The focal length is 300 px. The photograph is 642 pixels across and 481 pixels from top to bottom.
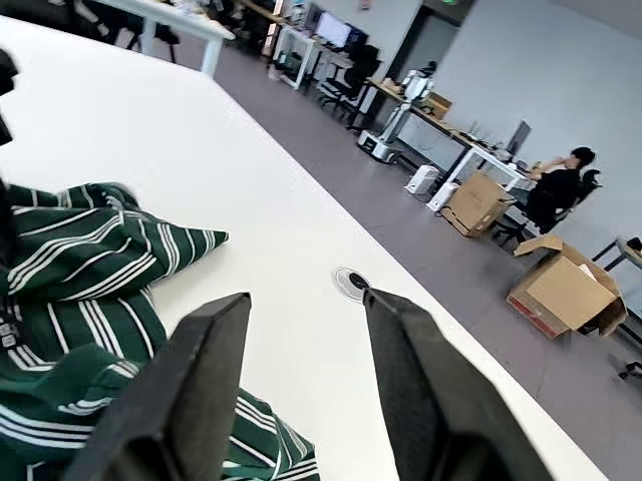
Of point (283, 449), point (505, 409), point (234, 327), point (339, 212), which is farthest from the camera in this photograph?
point (339, 212)

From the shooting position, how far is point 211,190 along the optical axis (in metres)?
0.414

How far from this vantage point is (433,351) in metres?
0.067

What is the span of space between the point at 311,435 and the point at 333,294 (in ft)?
0.535

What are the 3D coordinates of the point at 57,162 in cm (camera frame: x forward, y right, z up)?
(32.7, -28.1, 10.6)

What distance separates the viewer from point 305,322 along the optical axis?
1.013 feet

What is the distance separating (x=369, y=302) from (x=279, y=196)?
411 mm

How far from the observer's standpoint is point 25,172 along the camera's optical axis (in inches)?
11.60

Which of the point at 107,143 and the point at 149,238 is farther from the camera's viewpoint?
the point at 107,143

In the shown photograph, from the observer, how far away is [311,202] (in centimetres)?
51.8

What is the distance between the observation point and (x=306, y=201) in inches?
20.26

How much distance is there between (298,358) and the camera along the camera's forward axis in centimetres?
27.3

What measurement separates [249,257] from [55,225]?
0.554 feet

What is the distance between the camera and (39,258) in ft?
0.692

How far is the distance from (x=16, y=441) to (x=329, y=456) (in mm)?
183

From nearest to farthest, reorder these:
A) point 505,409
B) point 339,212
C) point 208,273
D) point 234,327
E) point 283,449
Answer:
point 505,409 < point 234,327 < point 283,449 < point 208,273 < point 339,212

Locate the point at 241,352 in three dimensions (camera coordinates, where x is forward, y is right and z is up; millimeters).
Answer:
(92, -23, -27)

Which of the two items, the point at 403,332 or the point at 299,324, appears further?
the point at 299,324

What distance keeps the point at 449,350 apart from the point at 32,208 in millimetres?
315

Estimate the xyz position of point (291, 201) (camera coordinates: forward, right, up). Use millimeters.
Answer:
(492, -44, 96)

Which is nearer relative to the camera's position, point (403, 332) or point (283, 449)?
point (403, 332)

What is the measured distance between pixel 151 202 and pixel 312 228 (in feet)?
0.690

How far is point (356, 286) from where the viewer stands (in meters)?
0.393
